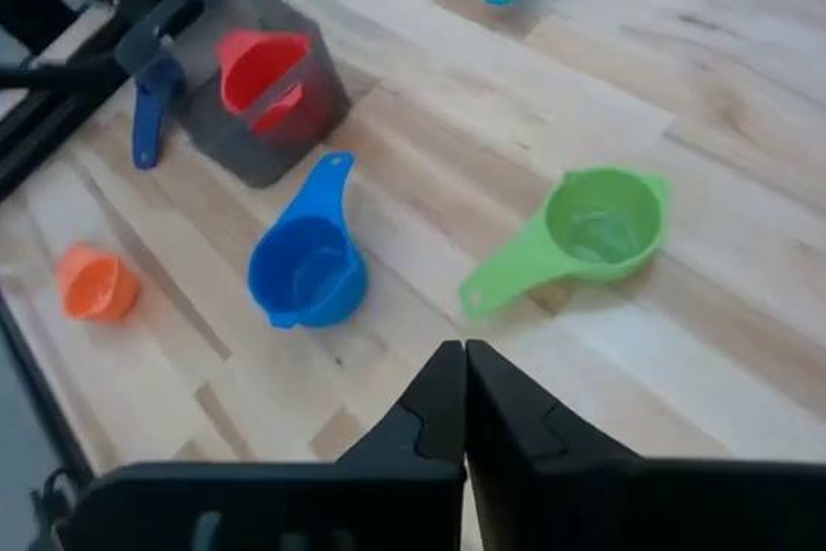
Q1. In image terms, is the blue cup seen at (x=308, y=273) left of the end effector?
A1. yes

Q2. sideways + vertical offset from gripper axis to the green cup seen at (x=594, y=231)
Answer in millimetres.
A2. right: 110 millimetres and down: 35 millimetres

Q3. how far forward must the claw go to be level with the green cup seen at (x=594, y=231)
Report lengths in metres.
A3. 0.230 metres

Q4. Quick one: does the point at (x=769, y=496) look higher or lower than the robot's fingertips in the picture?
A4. lower

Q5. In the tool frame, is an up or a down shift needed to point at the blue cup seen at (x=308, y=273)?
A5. down

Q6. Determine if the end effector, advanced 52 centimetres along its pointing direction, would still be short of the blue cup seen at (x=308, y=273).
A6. no

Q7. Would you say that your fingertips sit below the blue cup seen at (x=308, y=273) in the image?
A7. yes

